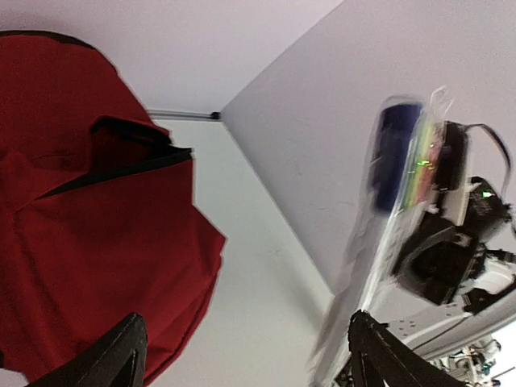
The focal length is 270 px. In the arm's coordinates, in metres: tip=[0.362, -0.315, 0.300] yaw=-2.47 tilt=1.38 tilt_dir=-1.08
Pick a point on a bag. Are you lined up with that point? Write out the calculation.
Bag: at (106, 239)
Going straight down, the gripper lands at: (78, 368)
Gap right in the image ≈ -0.046 m, ignoring height (the point only appears right of the landing spot because of the viewpoint)
Gap up in the image ≈ 0.070 m
Image right, in the arm's axes = (cos(yaw), sin(yaw)) = (cos(-2.47), sin(-2.47)) = (-0.783, -0.622)
Image up, in the arm's axes = (-sin(yaw), cos(yaw)) = (0.622, -0.783)
Move = gap right × image right + gap up × image up = -0.046 × (-0.783, -0.622) + 0.070 × (0.622, -0.783) = (0.080, -0.026) m
Goal = tip + move = (0.362, -0.315) + (0.080, -0.026) = (0.442, -0.341) m
Distance to move = √(0.080² + (-0.026)²) = 0.084 m
Lined up (within 0.02 m)? 0.084 ≥ 0.02, so no
